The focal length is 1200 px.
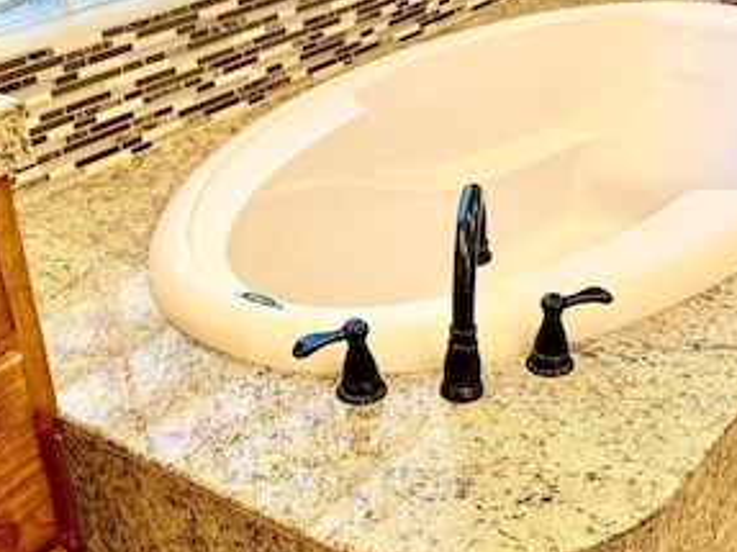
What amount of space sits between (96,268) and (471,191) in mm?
668

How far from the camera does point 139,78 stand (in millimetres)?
2050

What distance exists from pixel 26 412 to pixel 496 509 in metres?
0.53

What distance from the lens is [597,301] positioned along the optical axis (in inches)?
57.0

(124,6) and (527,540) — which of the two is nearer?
(527,540)

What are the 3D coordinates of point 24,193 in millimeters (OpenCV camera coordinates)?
(-536, -129, 1939)

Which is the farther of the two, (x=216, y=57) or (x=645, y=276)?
(x=216, y=57)

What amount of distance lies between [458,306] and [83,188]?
86 cm

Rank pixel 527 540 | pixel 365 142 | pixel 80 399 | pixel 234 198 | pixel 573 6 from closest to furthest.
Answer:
pixel 527 540 → pixel 80 399 → pixel 234 198 → pixel 365 142 → pixel 573 6

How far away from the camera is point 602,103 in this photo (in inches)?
103

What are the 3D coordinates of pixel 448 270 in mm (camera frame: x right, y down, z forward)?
(153, -10, 2281)

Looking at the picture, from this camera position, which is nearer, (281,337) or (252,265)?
(281,337)

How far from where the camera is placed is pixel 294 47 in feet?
7.63

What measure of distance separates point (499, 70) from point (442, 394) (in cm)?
122

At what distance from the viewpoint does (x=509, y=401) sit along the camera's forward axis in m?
1.41

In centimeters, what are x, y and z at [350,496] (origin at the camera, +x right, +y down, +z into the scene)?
(-2, 23, 127)

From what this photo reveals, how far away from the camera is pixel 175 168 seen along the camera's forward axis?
2.06 m

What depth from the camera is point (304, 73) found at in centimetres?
237

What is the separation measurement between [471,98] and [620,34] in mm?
425

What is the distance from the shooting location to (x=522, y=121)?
2538mm

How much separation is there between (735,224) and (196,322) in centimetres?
76

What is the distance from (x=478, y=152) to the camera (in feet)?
8.05

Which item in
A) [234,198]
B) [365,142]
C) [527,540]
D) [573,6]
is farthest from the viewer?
[573,6]
